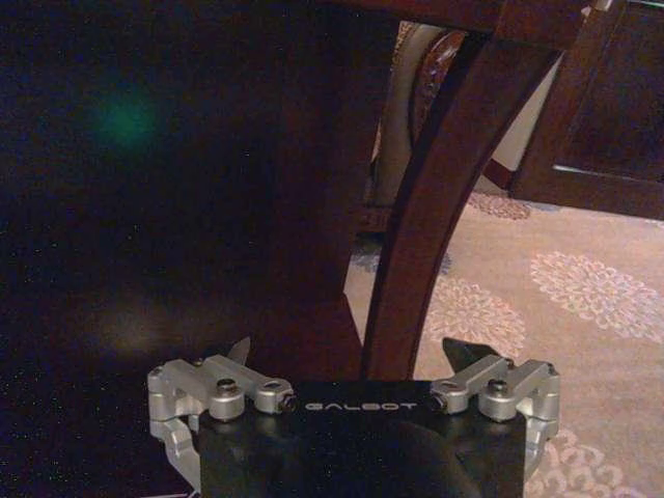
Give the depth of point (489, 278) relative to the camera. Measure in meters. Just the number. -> 1.213
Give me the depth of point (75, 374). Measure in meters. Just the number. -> 0.678
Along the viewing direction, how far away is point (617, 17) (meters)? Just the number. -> 1.435
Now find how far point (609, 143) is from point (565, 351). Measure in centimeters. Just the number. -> 115.3
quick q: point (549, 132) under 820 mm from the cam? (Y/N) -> N
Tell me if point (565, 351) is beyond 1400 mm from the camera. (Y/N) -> N
